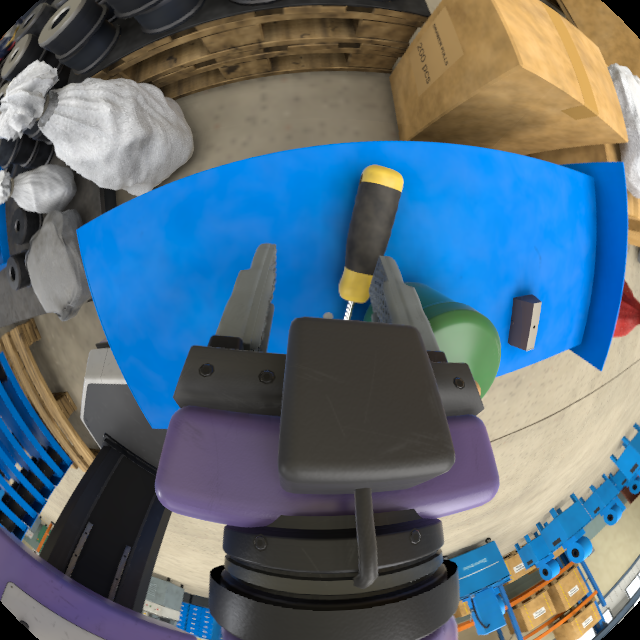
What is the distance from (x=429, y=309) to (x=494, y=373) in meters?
0.069

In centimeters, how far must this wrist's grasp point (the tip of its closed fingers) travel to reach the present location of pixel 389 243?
7.6

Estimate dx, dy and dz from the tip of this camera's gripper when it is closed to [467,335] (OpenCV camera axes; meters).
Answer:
(0.082, 0.041, -0.023)

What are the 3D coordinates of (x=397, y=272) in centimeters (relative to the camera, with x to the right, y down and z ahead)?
(4.3, -2.6, 13.5)

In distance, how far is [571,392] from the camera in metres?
0.831

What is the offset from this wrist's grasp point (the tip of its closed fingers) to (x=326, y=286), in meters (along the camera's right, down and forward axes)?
(0.002, 0.004, 0.055)

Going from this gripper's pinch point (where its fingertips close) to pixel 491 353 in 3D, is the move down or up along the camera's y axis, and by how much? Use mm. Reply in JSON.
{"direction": "down", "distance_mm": 53}

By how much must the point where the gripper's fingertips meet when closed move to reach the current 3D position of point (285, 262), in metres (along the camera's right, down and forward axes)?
(-0.031, -0.014, 0.046)

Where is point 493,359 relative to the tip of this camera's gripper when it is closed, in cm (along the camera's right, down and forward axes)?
(11.0, 5.8, -1.5)

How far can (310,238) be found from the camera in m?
0.195

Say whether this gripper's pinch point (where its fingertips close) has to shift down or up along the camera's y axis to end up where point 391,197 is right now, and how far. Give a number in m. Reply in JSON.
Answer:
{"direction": "up", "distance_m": 0.051}

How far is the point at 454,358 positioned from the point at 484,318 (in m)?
0.032

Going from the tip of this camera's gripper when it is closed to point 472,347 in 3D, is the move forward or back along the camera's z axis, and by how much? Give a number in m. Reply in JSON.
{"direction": "back", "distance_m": 0.021}

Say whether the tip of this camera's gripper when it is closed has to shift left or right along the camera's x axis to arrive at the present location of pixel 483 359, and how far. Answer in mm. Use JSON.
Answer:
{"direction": "right", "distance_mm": 100}

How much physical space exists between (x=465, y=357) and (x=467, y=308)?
1.16 inches

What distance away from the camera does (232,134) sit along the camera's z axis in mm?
449

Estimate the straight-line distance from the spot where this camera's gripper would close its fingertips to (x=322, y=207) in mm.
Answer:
64

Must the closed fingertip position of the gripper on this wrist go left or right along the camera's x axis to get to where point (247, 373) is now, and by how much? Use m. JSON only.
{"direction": "left", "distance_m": 0.024}

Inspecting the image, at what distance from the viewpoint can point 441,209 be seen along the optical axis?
0.189 m

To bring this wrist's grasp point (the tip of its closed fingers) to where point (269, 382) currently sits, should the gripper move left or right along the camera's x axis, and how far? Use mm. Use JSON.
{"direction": "left", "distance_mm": 17}
